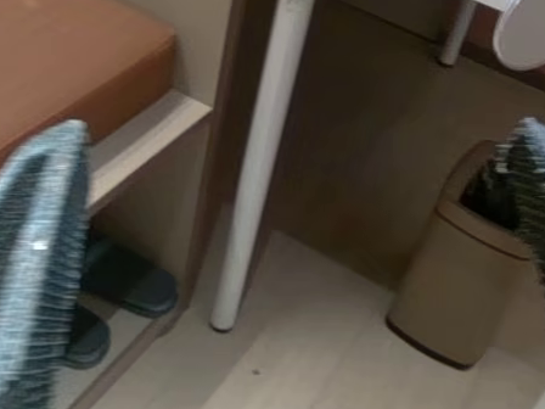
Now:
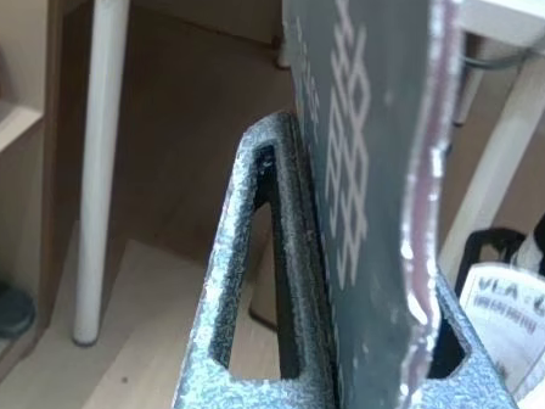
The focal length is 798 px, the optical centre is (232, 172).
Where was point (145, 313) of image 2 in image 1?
[281, 307]
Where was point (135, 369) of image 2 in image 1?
[267, 363]
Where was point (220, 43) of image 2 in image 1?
[383, 34]
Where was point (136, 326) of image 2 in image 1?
[272, 319]
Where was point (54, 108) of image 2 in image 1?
[222, 103]
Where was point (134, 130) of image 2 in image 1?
[288, 117]
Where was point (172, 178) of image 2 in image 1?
[321, 171]
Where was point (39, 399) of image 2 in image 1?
[173, 379]
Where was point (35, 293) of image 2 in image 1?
[180, 276]
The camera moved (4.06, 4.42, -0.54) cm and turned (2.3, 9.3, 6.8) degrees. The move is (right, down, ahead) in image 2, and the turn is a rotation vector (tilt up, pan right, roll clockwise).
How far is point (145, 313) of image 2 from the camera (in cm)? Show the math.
Match in image 1: (281, 307)
Lens distortion: small
Corrected for the turn = (281, 307) rotated by (-2.3, -9.3, -6.8) degrees = (169, 341)
Shift in y = 341 - 313 = 28 px
Pixels from centre = 341 - 172 = 169 px
Depth = (focal length · move down - pixels from centre · move ahead) / shift = (798 · 4.42 - 169 · (-0.54)) / 28 = (3527.16 - (-91.26)) / 28 = 3618.42 / 28 = 129.2 cm
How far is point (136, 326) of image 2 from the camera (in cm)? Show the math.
Match in image 1: (272, 319)
Lens distortion: small
Corrected for the turn = (272, 319) rotated by (-2.3, -9.3, -6.8) degrees = (161, 355)
Shift in y = 355 - 326 = 29 px
Pixels from centre = 355 - 172 = 183 px
Depth = (focal length · move down - pixels from centre · move ahead) / shift = (798 · 4.42 - 183 · (-0.54)) / 29 = (3527.16 - (-98.82)) / 29 = 3625.98 / 29 = 125.0 cm
